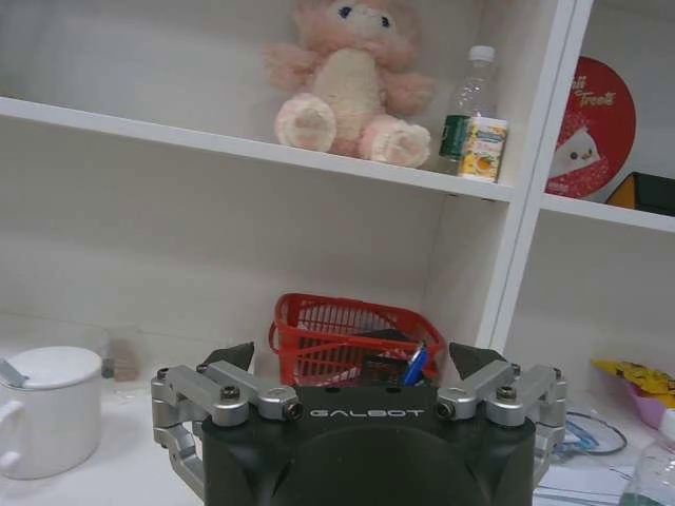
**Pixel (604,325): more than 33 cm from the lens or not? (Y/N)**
Y

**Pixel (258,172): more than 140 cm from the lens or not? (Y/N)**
N

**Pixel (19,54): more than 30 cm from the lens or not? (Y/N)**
Y

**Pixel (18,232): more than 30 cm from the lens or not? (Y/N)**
Y

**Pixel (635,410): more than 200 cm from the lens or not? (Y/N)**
N

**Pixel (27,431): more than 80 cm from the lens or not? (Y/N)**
N

